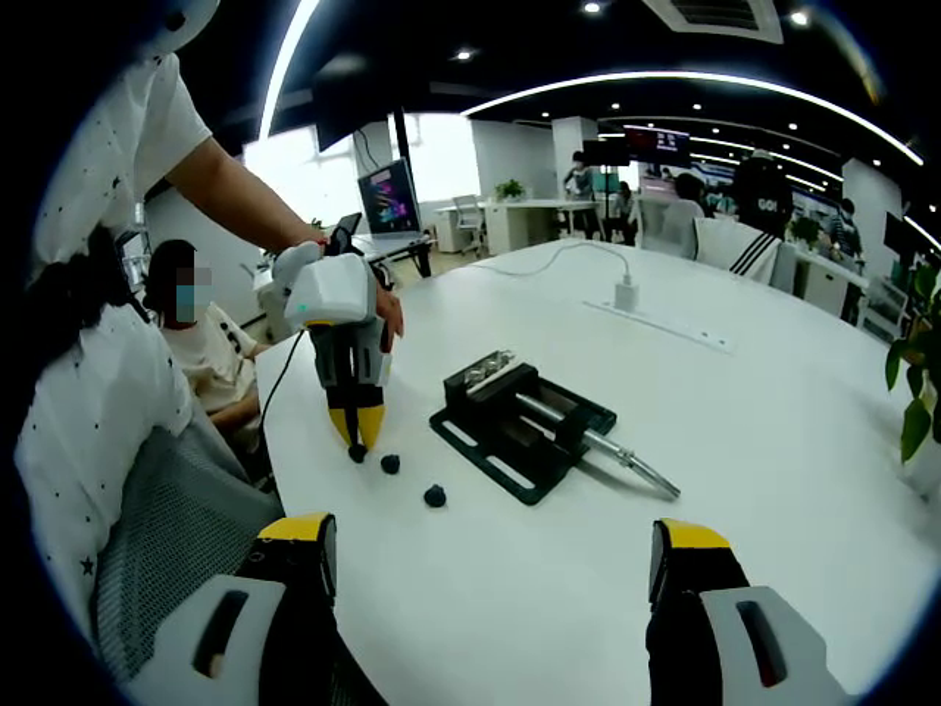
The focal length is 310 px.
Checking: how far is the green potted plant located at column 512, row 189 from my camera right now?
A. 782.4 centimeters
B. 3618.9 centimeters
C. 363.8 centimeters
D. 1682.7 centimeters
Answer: C.
